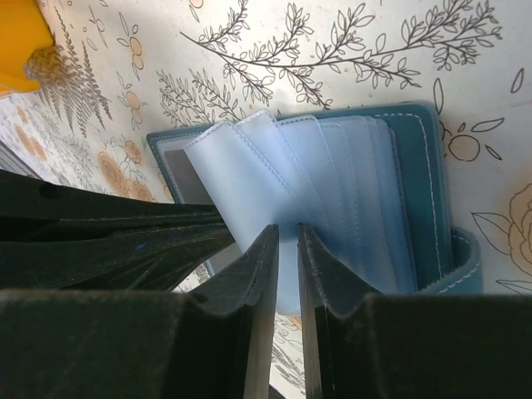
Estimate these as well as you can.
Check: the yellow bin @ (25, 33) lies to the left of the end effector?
yes
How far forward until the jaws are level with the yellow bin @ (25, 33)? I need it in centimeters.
Around 13.3 centimeters to go.
